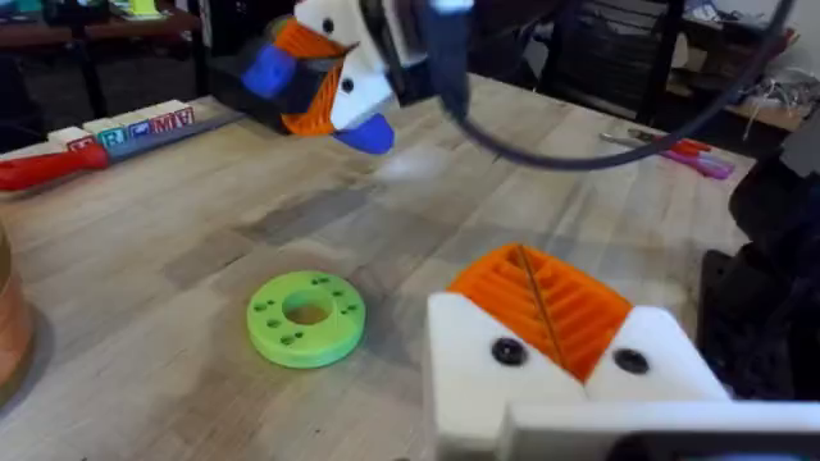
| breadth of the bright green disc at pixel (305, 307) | 85 millimeters |
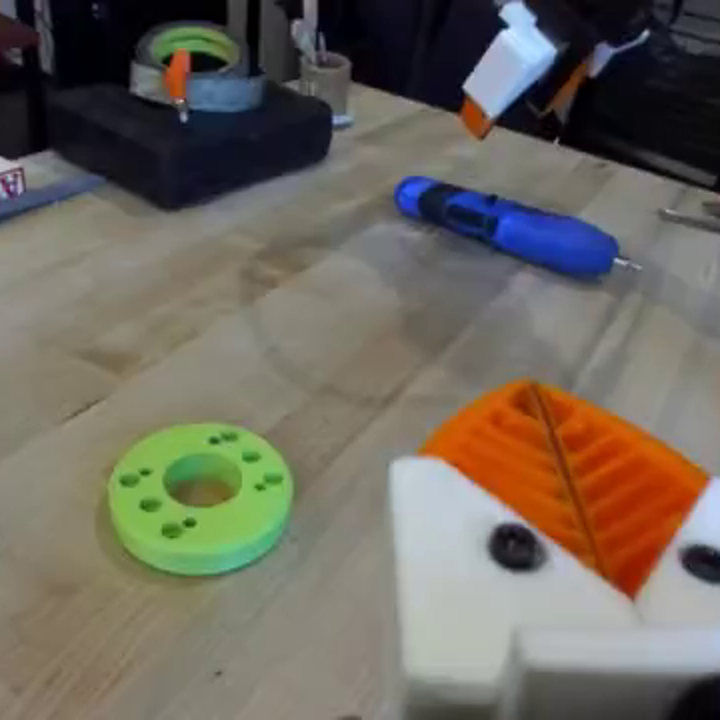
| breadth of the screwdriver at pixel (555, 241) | 42 millimeters |
